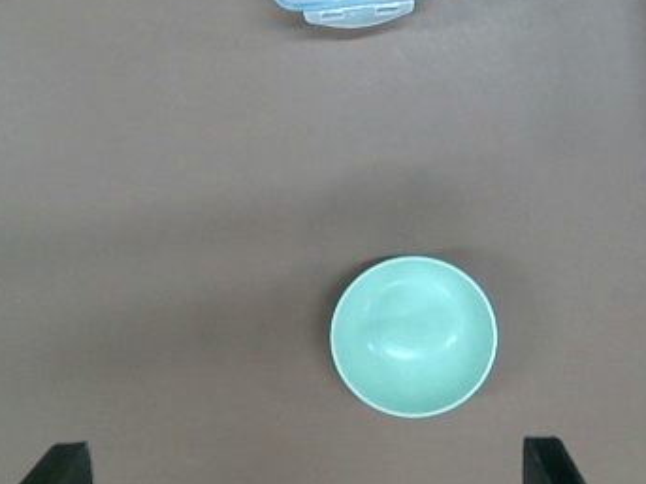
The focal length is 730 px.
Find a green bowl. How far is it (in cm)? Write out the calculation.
Position in the image: (413, 324)
Edges: (332, 337), (496, 337)
Apparent size = 496 - 332 = 164 px
Physical size ~ 13.6 cm
Depth = focal length * physical size / apparent size = 730 * 13.6 / 164 = 60.5 cm
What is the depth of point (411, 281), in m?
0.626
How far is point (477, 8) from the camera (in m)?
0.603
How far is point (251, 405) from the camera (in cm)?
65.5
